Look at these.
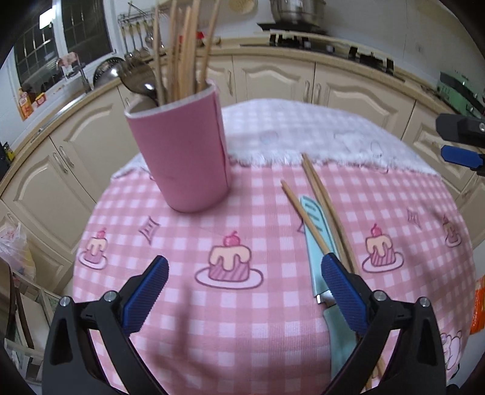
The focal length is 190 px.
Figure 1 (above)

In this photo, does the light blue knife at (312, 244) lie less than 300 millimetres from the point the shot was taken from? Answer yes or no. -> Yes
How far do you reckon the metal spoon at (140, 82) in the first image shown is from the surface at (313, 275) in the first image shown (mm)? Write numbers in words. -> Two hundred twenty-nine millimetres
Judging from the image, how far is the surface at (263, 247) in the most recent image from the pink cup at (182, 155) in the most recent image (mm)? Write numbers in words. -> One hundred millimetres
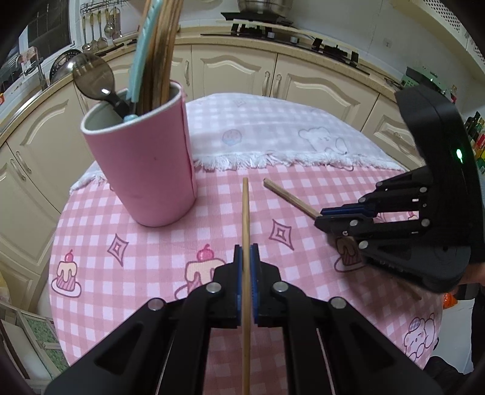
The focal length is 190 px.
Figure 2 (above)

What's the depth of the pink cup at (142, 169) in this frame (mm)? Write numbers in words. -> One hundred eight millimetres
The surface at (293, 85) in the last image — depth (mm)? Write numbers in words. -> Six hundred millimetres
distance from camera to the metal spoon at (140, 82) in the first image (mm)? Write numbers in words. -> One hundred twenty-seven millimetres
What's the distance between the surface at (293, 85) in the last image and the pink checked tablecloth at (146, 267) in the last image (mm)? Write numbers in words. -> Seven hundred forty millimetres
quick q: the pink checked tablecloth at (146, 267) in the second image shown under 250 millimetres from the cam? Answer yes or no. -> Yes
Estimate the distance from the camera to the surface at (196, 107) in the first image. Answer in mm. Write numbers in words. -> One hundred twelve millimetres
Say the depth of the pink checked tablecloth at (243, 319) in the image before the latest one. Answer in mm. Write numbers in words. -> One hundred twenty millimetres
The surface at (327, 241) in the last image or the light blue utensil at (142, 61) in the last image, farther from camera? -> The surface at (327, 241) in the last image
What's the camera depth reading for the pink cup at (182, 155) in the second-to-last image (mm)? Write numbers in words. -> One hundred thirty-three millimetres
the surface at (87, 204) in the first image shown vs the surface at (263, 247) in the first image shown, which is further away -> The surface at (87, 204) in the first image shown
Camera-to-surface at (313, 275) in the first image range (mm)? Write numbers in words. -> One hundred thirty-four millimetres
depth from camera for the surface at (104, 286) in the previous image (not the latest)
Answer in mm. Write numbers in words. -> One hundred thirty-three millimetres
